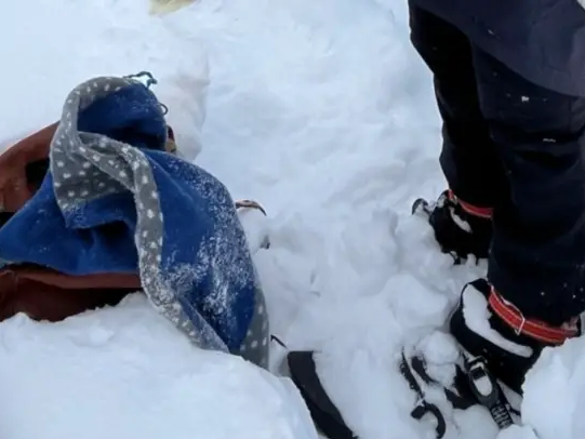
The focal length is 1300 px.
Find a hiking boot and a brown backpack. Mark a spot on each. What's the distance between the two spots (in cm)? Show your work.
Hiking boot: at (503, 333), depth ≈ 220.5 cm
Brown backpack: at (11, 278), depth ≈ 221.1 cm
Gap across the image ≈ 84.0 cm
Depth gap = 221.1 − 220.5 = 0.6 cm
Straight-line distance = √(gap across the image² + depth gap²) = √(84.0² + 0.6²) = 84.0 cm
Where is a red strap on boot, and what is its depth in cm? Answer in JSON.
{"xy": [530, 323], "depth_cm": 215.5}
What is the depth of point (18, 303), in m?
2.220
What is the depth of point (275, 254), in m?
2.542
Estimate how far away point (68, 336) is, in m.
2.116
